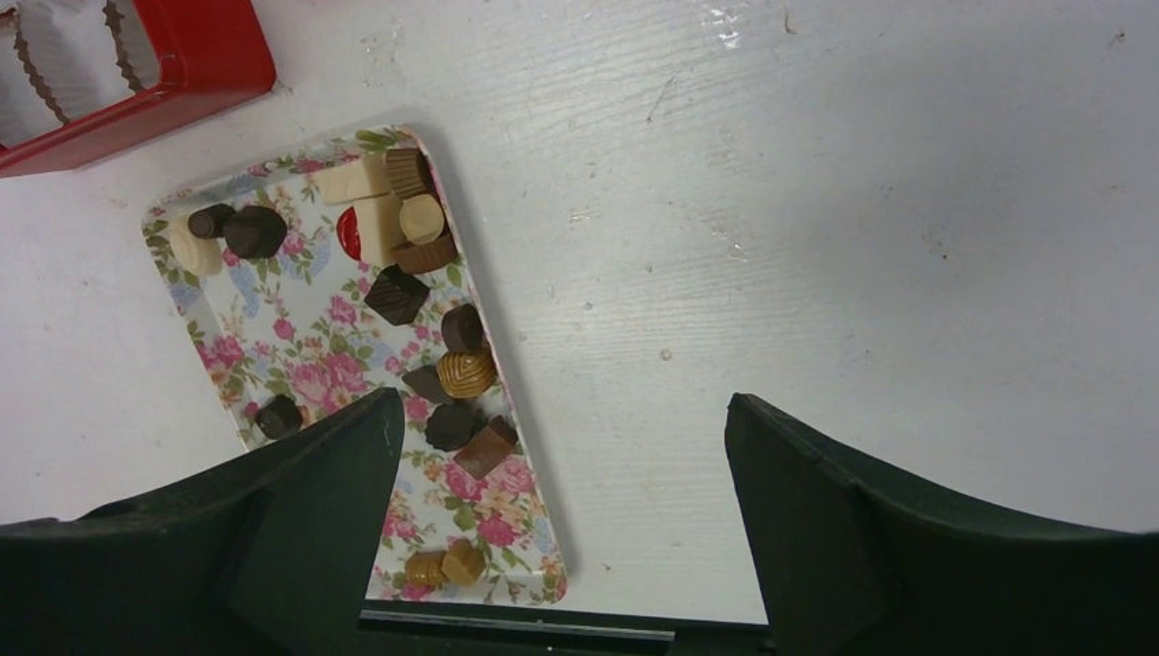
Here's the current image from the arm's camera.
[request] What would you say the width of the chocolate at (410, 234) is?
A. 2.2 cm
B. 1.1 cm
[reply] A
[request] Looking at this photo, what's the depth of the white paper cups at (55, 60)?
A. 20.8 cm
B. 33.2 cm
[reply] B
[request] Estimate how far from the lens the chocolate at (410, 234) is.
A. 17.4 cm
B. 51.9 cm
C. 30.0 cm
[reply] C
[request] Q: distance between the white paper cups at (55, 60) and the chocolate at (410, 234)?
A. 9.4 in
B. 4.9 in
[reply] A
